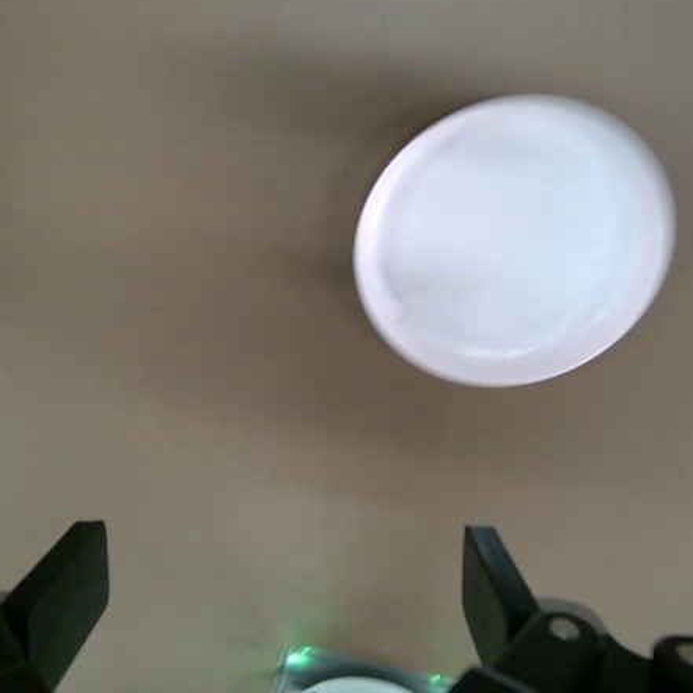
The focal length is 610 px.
<question>Do I correct left or right to get aligned with the pink plate at pixel (516, 239)?</question>
<answer>Right.</answer>
<question>In the wrist-mounted camera's picture, how far above or below the tool's aim does the pink plate at pixel (516, 239) appear, in cm?</question>
<answer>8.3 cm up.</answer>
<question>find the forward offset of the pink plate at pixel (516, 239) from the fingertips along the gripper's pointing direction
(in cm)</question>
<answer>Approximately 23.1 cm.</answer>
